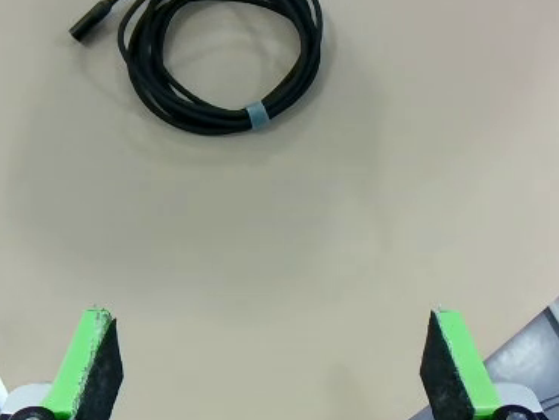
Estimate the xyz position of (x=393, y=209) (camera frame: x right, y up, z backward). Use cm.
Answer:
(7.4, 0.0, -35.2)

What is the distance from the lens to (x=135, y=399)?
1.013ft

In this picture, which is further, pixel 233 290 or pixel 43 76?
pixel 43 76

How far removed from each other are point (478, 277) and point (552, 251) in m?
0.06

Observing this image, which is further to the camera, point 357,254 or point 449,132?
point 449,132

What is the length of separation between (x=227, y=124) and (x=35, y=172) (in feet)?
0.43

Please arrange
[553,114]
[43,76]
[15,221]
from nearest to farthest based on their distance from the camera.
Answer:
[15,221]
[43,76]
[553,114]

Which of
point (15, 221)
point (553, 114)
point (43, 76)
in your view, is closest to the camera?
point (15, 221)

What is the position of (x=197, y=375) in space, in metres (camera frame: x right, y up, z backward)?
(-0.048, -0.098, -0.315)

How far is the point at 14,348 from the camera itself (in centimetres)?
30.9

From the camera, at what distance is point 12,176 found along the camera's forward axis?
338mm

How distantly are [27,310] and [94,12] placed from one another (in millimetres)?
209

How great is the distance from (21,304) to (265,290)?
6.02 inches

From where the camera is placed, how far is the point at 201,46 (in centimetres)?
37.2

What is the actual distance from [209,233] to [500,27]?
0.28 meters

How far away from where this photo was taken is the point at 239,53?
373mm

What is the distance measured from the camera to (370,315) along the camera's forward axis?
13.13 inches

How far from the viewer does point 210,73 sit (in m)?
0.37

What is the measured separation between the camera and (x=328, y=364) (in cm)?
32.3

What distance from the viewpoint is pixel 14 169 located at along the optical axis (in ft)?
1.11

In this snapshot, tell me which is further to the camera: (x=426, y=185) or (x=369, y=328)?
(x=426, y=185)

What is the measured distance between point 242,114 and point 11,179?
0.16 m

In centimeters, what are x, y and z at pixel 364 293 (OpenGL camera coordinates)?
(5.3, -5.2, -33.6)
